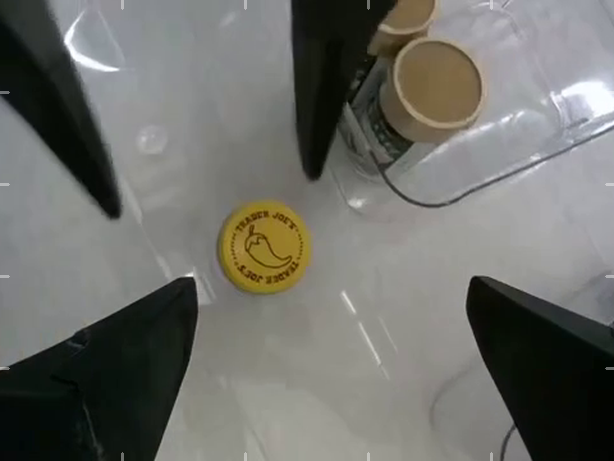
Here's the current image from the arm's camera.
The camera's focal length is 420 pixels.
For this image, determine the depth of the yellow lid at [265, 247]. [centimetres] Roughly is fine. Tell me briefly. The yellow lid at [265, 247] sits about 21 centimetres away.
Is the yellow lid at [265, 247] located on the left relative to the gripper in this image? yes
